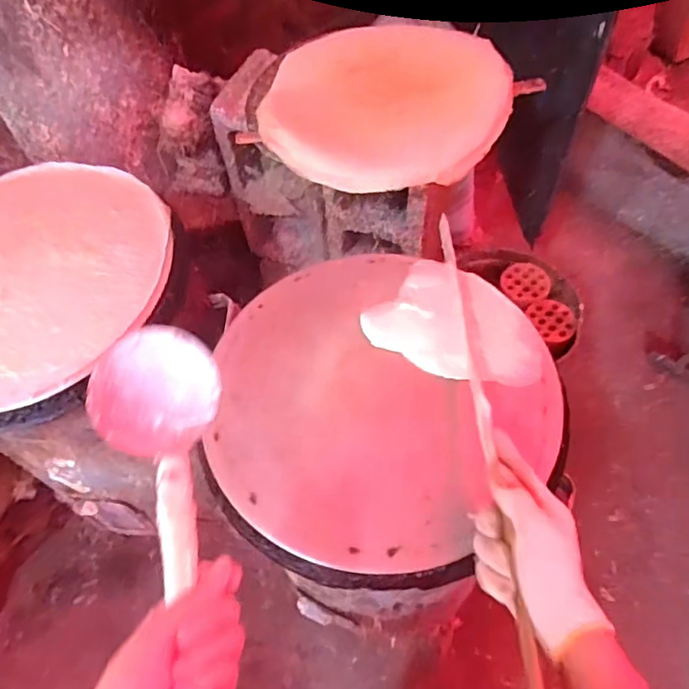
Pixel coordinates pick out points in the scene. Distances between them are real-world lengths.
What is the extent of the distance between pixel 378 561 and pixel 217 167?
88.3cm

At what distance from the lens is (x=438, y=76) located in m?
0.896

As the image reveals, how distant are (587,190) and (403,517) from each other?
5.134 ft

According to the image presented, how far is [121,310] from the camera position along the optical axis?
67.0 centimetres

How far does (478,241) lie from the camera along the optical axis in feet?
5.801

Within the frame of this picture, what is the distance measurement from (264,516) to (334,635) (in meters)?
0.758

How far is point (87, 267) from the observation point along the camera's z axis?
2.324 ft

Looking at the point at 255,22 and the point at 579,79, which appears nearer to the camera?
the point at 579,79

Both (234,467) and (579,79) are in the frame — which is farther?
(579,79)

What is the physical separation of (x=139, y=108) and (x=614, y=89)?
4.282 ft

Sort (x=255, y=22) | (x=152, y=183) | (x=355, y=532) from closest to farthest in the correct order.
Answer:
(x=355, y=532) → (x=152, y=183) → (x=255, y=22)

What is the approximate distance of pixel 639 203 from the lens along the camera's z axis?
1685 mm

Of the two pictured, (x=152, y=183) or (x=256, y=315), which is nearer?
(x=256, y=315)

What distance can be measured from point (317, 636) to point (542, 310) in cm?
80.4

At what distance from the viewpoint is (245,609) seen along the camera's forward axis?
120.4 cm

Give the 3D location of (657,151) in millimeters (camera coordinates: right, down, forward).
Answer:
(854, -528, 1563)

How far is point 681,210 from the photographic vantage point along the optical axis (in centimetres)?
159.8

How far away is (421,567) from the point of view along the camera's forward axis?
512mm

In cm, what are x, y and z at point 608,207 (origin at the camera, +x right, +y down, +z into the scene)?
(81.3, -42.2, 176.3)

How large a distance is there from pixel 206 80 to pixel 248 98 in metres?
0.177

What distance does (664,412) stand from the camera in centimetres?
150.3

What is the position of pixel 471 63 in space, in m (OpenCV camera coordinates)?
(0.198, -0.438, 0.892)

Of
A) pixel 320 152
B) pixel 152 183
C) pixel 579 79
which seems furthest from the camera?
pixel 152 183
